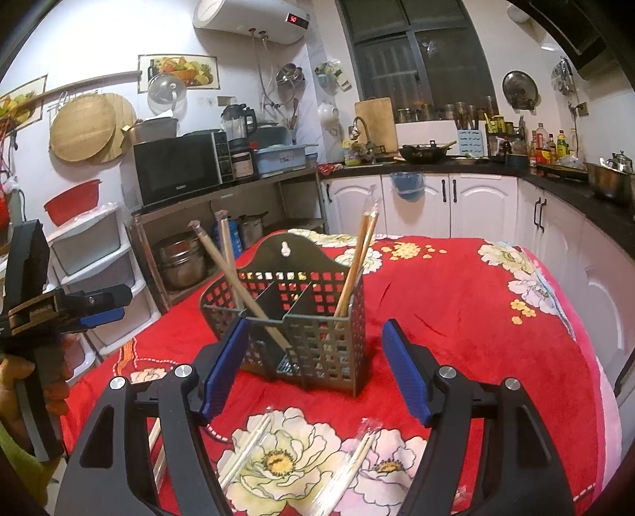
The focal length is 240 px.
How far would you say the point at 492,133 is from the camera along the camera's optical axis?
1.168 m

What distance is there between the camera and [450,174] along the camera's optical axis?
110.8cm

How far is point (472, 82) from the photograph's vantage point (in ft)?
3.847

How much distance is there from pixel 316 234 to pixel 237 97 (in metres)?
1.343

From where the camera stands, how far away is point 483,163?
1087 millimetres

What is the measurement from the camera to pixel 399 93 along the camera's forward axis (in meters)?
1.616

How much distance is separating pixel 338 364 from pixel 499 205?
1.297 metres

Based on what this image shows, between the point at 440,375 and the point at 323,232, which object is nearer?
the point at 440,375

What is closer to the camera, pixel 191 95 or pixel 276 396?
pixel 276 396

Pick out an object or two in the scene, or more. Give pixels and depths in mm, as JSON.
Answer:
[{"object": "dark perforated utensil caddy", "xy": [317, 345], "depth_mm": 225}, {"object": "dark counter", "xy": [468, 168], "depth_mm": 1038}]

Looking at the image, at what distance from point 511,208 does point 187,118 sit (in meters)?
1.884

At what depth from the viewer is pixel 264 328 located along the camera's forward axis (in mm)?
247

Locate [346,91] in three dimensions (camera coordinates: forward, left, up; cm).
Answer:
(169.5, -26.5, 144.8)

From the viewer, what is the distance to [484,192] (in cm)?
103.1

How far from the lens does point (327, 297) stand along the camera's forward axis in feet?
0.917

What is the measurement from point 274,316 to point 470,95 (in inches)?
80.05

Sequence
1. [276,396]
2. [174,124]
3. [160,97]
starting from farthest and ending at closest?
[160,97] → [174,124] → [276,396]

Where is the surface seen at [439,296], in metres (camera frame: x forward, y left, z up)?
(0.354, -0.200, -0.056)
